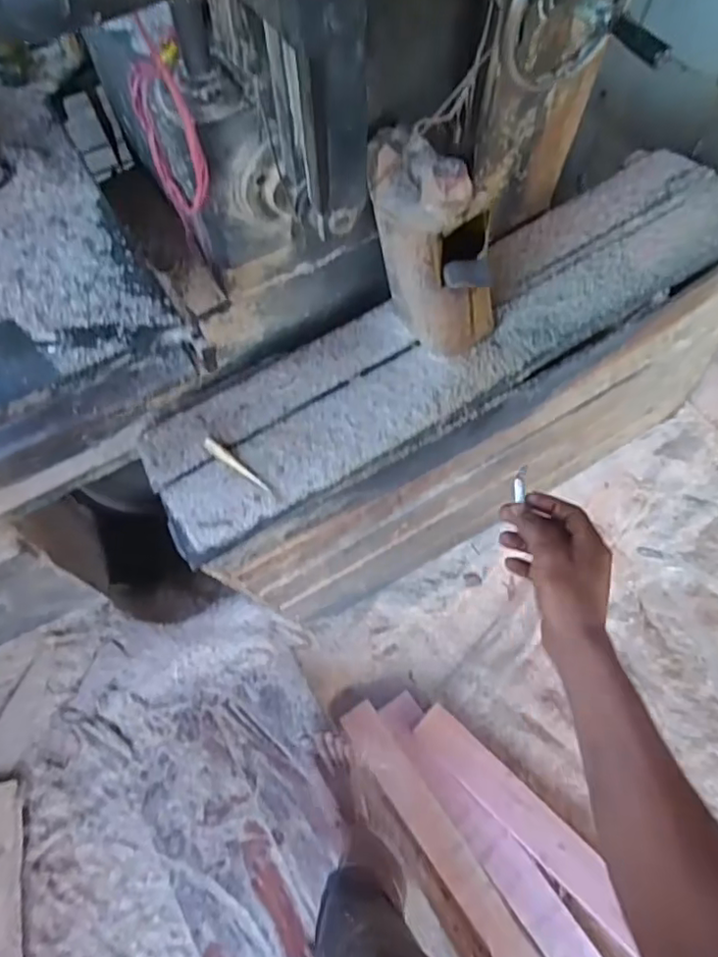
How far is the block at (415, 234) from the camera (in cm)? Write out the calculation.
Opposite edges: (407, 128), (447, 357)
Real span ≈ 33.4 cm
Span in the image = √((447 - 407)² + (357 - 128)²) = 232 px
Focal length ≈ 610 px
Depth = focal length × real span / span in the image = 610 × 33.4 / 232 = 87.8 cm
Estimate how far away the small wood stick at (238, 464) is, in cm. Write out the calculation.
Opposite edges: (205, 438), (269, 493)
Real span ≈ 13.0 cm
Span in the image = √((269 - 205)² + (493 - 438)²) = 84 px
Depth = focal length × real span / span in the image = 610 × 13.0 / 84 = 94.4 cm
